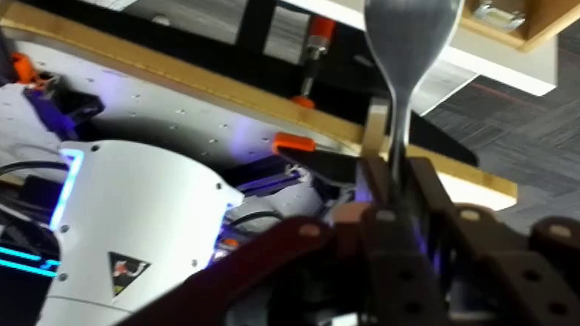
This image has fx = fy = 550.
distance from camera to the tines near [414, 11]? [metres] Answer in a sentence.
From where the picture was taken, the tines near [414, 11] is about 0.152 metres away.

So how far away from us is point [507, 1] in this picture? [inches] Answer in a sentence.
Along the camera's viewing axis, point [507, 1] is 17.8 inches out.

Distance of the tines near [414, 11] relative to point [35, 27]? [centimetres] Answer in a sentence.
A string stretched from point [35, 27] to the tines near [414, 11] would measure 37.2 centimetres.

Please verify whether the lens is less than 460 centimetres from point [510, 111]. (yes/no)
yes

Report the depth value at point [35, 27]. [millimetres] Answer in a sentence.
Along the camera's viewing axis, point [35, 27] is 431 millimetres out.

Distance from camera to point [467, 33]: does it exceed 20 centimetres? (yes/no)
yes

